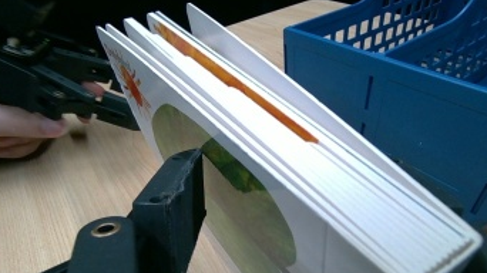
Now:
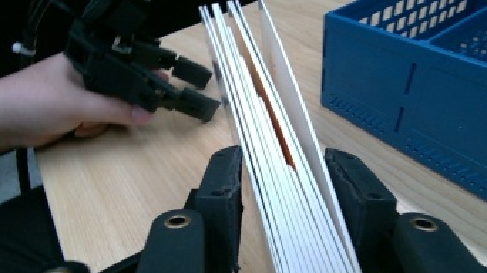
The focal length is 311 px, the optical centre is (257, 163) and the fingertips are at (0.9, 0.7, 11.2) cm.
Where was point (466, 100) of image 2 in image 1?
[424, 114]
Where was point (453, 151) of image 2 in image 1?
[416, 169]
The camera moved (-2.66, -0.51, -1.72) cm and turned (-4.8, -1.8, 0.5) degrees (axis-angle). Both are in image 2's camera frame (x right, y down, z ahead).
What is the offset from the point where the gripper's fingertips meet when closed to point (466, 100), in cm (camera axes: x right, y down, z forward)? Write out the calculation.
In image 1: (424, 114)
Lens distortion: small
With the camera's turn undone = (424, 114) rotated by (4.8, 1.8, -0.5) degrees = (439, 84)
Disparity in x = 439 - 466 = -27 px
Pixels from centre = 439 - 257 = 182 px
Depth = (focal length · move right - pixels from centre · move ahead) / disparity = (311 · (-2.66) - 182 · (-1.72)) / (-27) = (-827.26 - (-313.04)) / (-27) = -514.22 / (-27) = 19.0 cm
Right of the camera = (x - centre x) · depth / focal length = (466 - 257) · 19.0 / 311 = 12.8 cm
Down from the camera = (y - centre y) · depth / focal length = (100 - 163) · 19.0 / 311 = -3.8 cm
Offset = (right, down, depth) - fingertips = (12.8, -3.8, 19.0) - (0.9, 0.7, 11.2) = (11.9, -4.5, 7.8) cm
Between the fingers? no
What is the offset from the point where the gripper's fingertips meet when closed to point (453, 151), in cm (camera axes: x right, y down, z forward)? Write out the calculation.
In image 1: (416, 169)
Lens distortion: small
With the camera's turn undone = (416, 169) rotated by (4.8, 1.8, -0.5) degrees = (429, 141)
Disparity in x = 429 - 453 = -24 px
Pixels from centre = 429 - 257 = 172 px
Depth = (focal length · move right - pixels from centre · move ahead) / disparity = (311 · (-2.66) - 172 · (-1.72)) / (-24) = (-827.26 - (-295.84)) / (-24) = -531.42 / (-24) = 22.1 cm
Right of the camera ≈ 14.1 cm
Down from the camera ≈ -0.8 cm
Offset = (right, down, depth) - fingertips = (14.1, -0.8, 22.1) - (0.9, 0.7, 11.2) = (13.2, -1.5, 10.9) cm
Between the fingers? no
